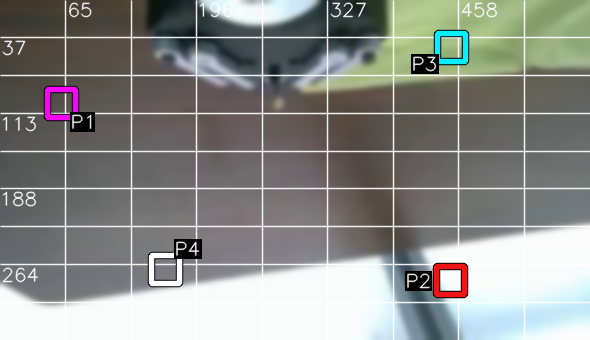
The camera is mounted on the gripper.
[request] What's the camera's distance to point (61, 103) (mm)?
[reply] About 208 mm.
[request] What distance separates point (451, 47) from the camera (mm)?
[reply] About 221 mm.
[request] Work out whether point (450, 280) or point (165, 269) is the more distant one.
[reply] Point (450, 280).
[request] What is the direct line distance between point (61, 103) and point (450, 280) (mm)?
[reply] About 760 mm.
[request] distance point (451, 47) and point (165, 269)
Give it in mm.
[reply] About 435 mm.
